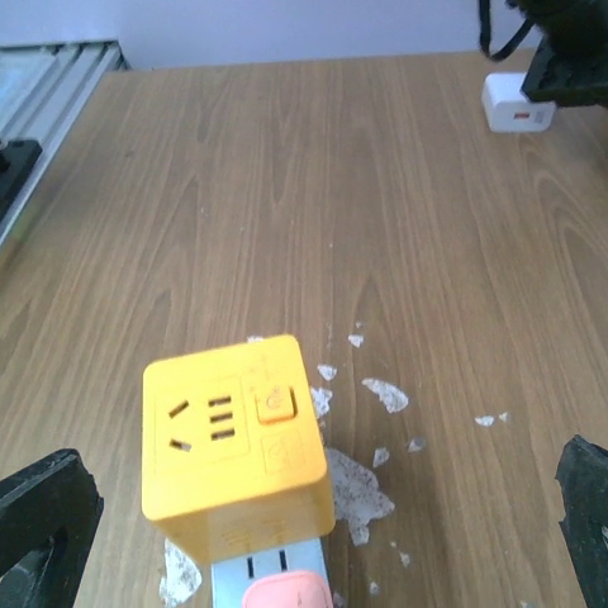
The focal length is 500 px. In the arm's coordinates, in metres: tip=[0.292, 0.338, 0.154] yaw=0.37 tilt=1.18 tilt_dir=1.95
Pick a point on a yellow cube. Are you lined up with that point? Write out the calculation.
Yellow cube: pixel (237, 484)
Going straight down, the gripper lands at: (332, 571)
Gap right in the image ≈ -0.029 m
Gap up in the image ≈ 0.021 m
Image right, in the arm's axes = (cos(yaw), sin(yaw)) = (cos(0.37), sin(0.37)) = (0.932, 0.362)
Image up, in the arm's axes = (-sin(yaw), cos(yaw)) = (-0.362, 0.932)
Move = gap right × image right + gap up × image up = -0.029 × (0.932, 0.362) + 0.021 × (-0.362, 0.932) = (-0.035, 0.009) m
Target = tip + move = (0.292, 0.338) + (-0.035, 0.009) = (0.257, 0.347) m
Distance to move = √((-0.035)² + 0.009²) = 0.036 m
Lined up (within 0.02 m)? 0.036 ≥ 0.02, so no
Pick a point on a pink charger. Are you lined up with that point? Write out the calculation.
Pink charger: pixel (290, 589)
Going straight down, the gripper lands at: (332, 571)
Gap right in the image ≈ -0.013 m
Gap up in the image ≈ -0.006 m
Image right, in the arm's axes = (cos(yaw), sin(yaw)) = (cos(0.37), sin(0.37)) = (0.932, 0.362)
Image up, in the arm's axes = (-sin(yaw), cos(yaw)) = (-0.362, 0.932)
Move = gap right × image right + gap up × image up = -0.013 × (0.932, 0.362) + (-0.006) × (-0.362, 0.932) = (-0.010, -0.010) m
Target = tip + move = (0.292, 0.338) + (-0.010, -0.010) = (0.282, 0.328) m
Distance to move = √((-0.010)² + (-0.010)²) = 0.014 m
Lined up (within 0.02 m)? 0.014 < 0.02, so yes
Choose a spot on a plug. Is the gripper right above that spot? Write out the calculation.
Plug: pixel (509, 110)
Going straight down, the gripper lands at: (332, 571)
Gap right in the image ≈ 0.153 m
Gap up in the image ≈ 0.355 m
Image right, in the arm's axes = (cos(yaw), sin(yaw)) = (cos(0.37), sin(0.37)) = (0.932, 0.362)
Image up, in the arm's axes = (-sin(yaw), cos(yaw)) = (-0.362, 0.932)
Move = gap right × image right + gap up × image up = 0.153 × (0.932, 0.362) + 0.355 × (-0.362, 0.932) = (0.014, 0.386) m
Target = tip + move = (0.292, 0.338) + (0.014, 0.386) = (0.306, 0.724) m
Distance to move = √(0.014² + 0.386²) = 0.386 m
Lined up (within 0.02 m)? 0.386 ≥ 0.02, so no
